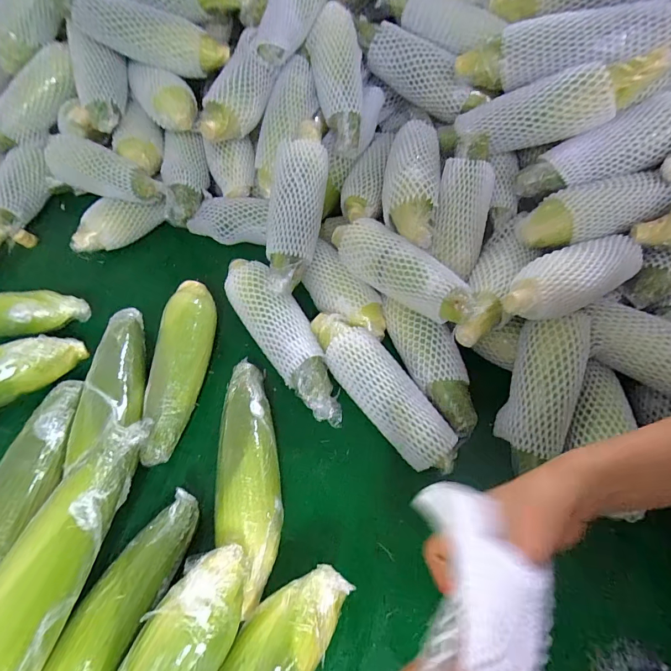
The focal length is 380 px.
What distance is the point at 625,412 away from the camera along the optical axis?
429mm

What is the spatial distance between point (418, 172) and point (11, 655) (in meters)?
0.599

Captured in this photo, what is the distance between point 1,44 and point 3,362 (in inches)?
21.20

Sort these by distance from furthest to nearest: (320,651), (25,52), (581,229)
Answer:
1. (25,52)
2. (581,229)
3. (320,651)

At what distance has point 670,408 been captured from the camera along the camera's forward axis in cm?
45.7

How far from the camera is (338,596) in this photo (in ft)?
1.065

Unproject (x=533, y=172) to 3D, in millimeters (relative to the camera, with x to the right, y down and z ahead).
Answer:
(255, -210, 492)

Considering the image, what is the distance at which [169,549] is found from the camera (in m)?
0.360

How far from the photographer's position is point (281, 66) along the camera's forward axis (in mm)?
561

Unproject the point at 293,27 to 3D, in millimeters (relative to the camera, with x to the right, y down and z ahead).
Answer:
(-60, -440, 546)

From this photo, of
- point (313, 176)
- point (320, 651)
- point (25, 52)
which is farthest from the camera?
point (25, 52)

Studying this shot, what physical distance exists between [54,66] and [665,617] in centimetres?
112.2

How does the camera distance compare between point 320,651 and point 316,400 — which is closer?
point 320,651

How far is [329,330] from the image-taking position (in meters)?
0.487

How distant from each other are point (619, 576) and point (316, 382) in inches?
16.06

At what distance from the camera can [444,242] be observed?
0.490 metres

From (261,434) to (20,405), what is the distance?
12.04 inches

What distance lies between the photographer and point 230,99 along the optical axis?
21.43 inches

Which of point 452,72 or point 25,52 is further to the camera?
point 25,52

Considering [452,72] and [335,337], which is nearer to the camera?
[335,337]

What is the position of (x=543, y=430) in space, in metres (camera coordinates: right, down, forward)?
(0.232, 0.106, 0.426)

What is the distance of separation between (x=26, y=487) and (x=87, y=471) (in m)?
0.076

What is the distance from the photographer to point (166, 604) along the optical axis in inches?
11.54
